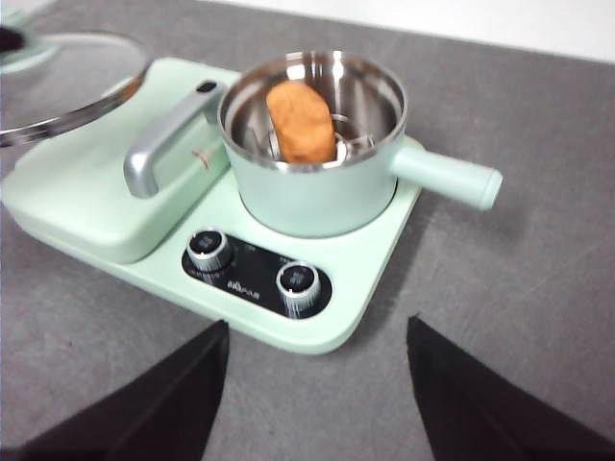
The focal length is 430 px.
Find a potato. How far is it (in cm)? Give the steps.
Location: (301, 120)
Edge pixels: (275, 130), (330, 113)
Apparent size = √((330 − 275)² + (130 − 113)²) = 58 px
Actual size ≈ 4.8 cm
Depth = focal length × actual size / apparent size = 430 × 4.8 / 58 = 35.6 cm
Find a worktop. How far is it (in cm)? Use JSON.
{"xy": [538, 288], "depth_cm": 39.4}
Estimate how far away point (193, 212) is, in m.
0.404
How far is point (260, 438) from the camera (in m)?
0.331
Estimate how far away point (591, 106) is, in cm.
54.8
